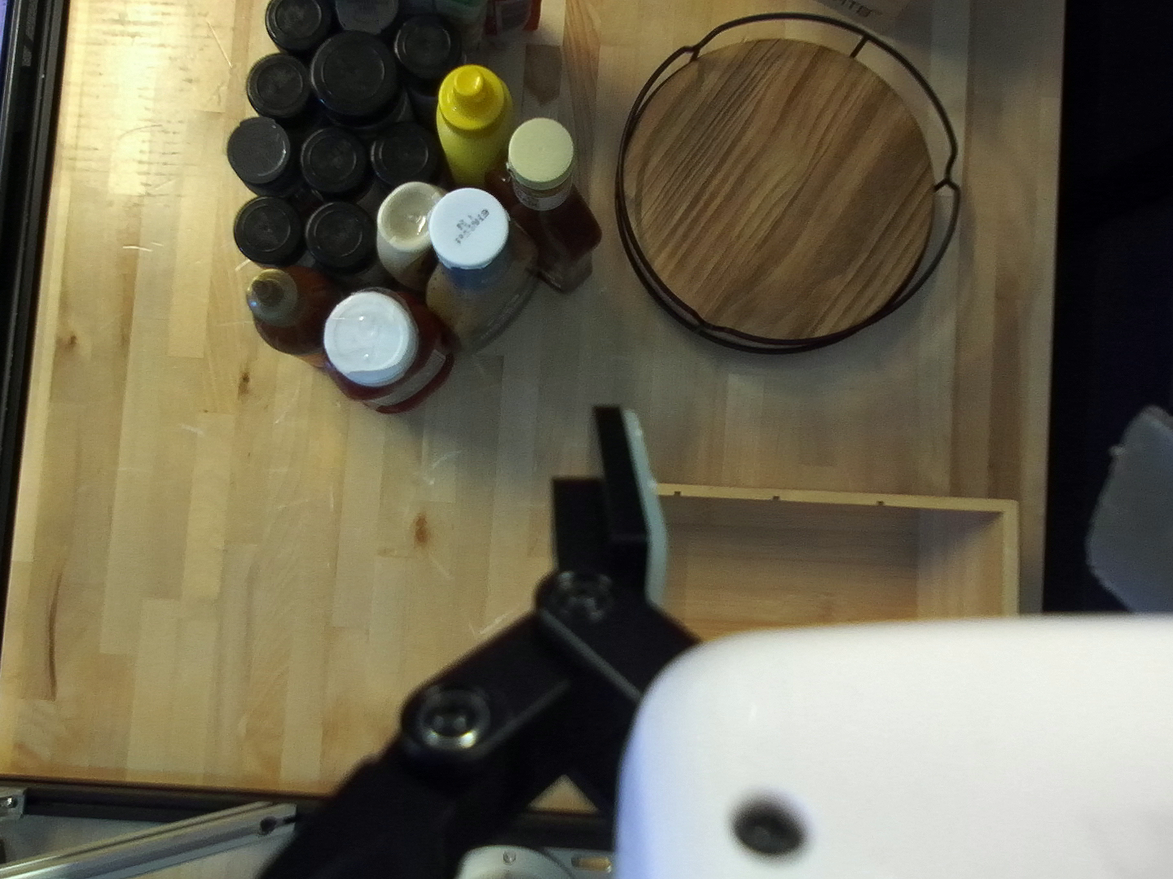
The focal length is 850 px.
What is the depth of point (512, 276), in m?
0.52
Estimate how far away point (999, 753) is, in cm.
7.4
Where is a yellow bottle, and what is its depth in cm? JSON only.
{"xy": [472, 93], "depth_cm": 49.6}
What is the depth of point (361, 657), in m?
0.63
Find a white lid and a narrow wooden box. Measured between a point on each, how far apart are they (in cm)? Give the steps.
White lid: at (369, 334), depth ≈ 49.3 cm
Narrow wooden box: at (787, 557), depth ≈ 62.7 cm
Offset across the image ≈ 31.9 cm
Depth offset = 62.7 − 49.3 = 13.4 cm
Total distance = √(offset across the image² + depth offset²) = √(31.9² + 13.4²) = 34.6 cm
